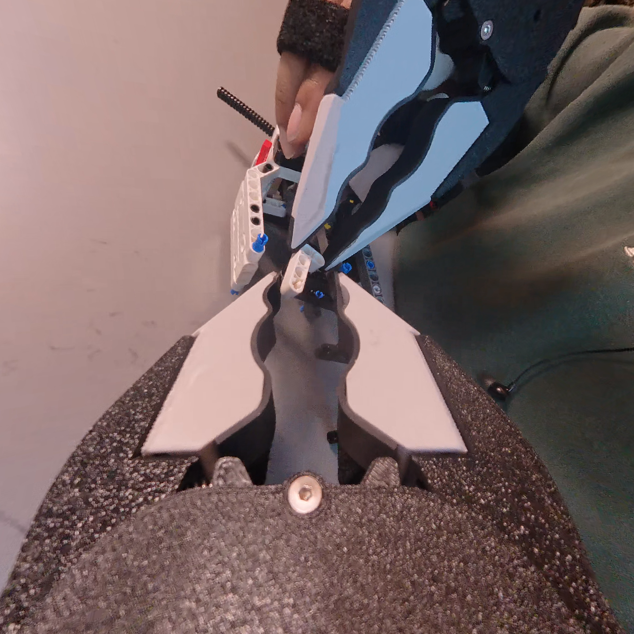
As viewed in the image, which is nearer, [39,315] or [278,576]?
[278,576]

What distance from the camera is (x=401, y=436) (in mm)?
67

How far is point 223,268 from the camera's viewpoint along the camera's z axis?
0.185m

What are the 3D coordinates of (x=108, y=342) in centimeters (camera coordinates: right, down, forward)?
(-9.4, 1.1, 13.2)

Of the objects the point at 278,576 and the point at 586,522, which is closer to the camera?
the point at 278,576

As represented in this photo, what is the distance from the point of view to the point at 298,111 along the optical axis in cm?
13.0

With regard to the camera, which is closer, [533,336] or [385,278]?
[533,336]

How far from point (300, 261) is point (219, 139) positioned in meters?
0.149

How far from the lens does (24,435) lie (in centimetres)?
10.6

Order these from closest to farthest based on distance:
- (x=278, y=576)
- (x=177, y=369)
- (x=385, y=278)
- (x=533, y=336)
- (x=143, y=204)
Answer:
(x=278, y=576) → (x=177, y=369) → (x=143, y=204) → (x=533, y=336) → (x=385, y=278)

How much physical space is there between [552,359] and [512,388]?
0.032 meters

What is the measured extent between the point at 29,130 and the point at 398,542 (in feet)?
0.711

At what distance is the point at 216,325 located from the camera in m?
0.100

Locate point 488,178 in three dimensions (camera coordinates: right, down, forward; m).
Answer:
(0.175, -0.142, 0.301)

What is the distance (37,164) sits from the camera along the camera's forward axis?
0.136m

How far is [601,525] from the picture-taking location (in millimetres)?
180

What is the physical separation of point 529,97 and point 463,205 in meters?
0.185

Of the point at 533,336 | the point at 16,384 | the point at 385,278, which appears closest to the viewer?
the point at 16,384

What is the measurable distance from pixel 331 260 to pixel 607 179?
0.770 ft

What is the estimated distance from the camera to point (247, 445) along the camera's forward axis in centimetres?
6.9

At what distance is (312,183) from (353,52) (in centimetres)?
4.6

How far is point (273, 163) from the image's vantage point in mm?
164

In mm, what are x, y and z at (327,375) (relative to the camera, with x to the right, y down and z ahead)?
(7, 42, 214)
